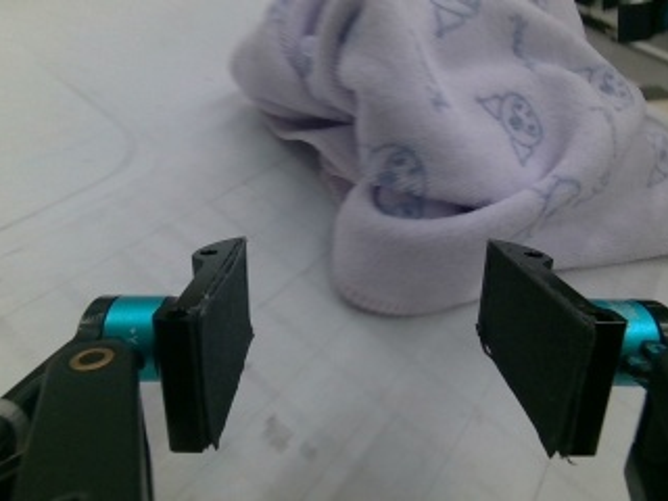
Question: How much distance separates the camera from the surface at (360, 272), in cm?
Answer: Estimated at 15.7 centimetres.

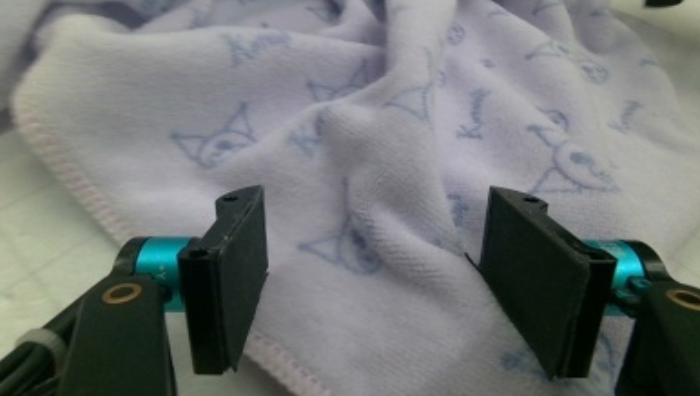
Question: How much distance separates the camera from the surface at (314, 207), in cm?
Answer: Estimated at 10.9 centimetres.

